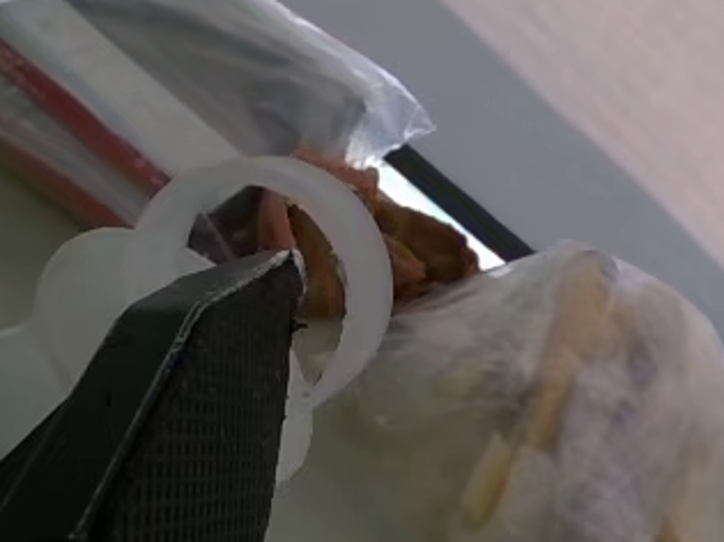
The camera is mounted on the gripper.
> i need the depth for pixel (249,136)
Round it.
56cm
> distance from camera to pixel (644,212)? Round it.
86cm
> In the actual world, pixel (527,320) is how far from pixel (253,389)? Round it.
46cm
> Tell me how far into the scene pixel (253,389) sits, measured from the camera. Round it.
9cm
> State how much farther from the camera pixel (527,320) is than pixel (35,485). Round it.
48cm
